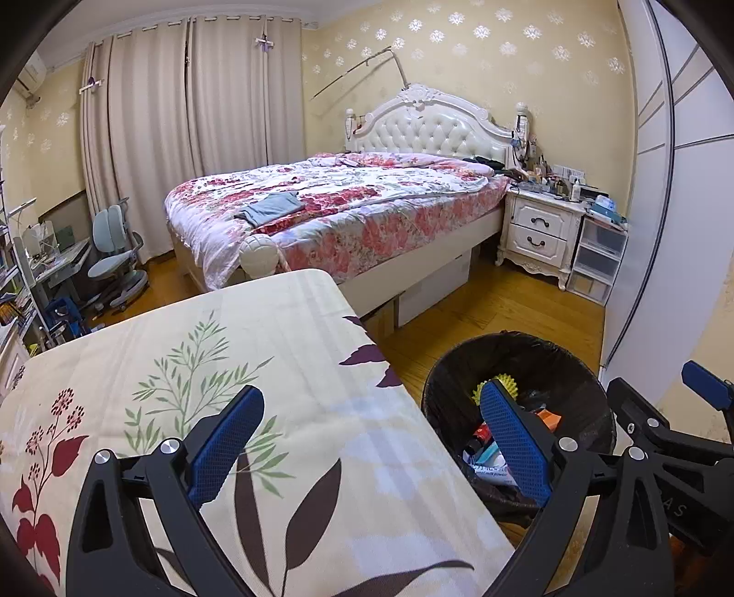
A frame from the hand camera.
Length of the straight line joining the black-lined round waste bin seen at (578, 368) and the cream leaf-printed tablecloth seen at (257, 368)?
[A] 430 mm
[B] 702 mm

[A] 430 mm

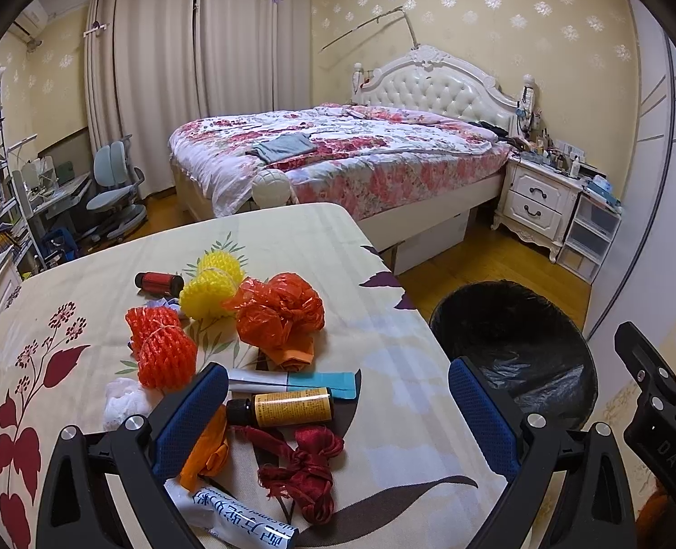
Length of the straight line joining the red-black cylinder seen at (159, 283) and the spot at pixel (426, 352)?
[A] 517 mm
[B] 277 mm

[B] 277 mm

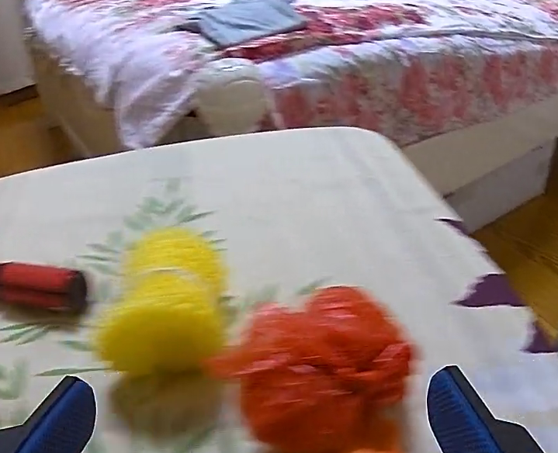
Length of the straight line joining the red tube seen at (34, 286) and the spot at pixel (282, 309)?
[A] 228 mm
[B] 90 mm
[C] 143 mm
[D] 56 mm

[C] 143 mm

